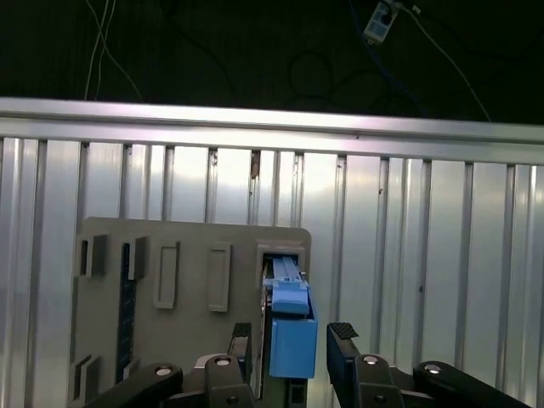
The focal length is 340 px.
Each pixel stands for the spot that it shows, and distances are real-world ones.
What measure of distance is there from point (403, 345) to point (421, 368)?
0.745 ft

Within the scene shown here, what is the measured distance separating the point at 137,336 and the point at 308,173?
0.21 meters

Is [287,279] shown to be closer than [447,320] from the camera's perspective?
Yes

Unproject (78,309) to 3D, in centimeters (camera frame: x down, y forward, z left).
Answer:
(9.2, 30.3, 17.3)

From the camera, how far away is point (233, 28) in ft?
3.71

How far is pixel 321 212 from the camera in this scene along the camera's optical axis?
31.0 cm

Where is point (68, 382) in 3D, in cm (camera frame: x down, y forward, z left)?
(16.1, 30.7, 18.6)

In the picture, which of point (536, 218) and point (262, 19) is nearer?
point (536, 218)

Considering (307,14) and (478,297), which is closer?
(478,297)

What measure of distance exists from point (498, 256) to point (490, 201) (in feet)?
0.17

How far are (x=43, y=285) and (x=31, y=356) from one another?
0.07 metres

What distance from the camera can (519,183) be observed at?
31.0 cm

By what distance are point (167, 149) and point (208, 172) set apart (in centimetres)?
4.4

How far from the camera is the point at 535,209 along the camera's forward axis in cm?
31.0

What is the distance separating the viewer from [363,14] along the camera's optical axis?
1.12 metres

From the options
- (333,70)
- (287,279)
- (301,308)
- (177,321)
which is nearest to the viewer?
(301,308)

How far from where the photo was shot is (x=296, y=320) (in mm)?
152

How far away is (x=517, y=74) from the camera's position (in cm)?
112.1

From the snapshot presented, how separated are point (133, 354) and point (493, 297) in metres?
0.33

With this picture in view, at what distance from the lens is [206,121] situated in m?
0.31

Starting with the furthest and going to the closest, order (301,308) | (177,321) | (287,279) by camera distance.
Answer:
(177,321)
(287,279)
(301,308)

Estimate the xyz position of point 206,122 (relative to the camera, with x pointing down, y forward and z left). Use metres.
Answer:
(-0.078, 0.311, 0.058)

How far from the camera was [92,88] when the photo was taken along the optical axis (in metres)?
1.13
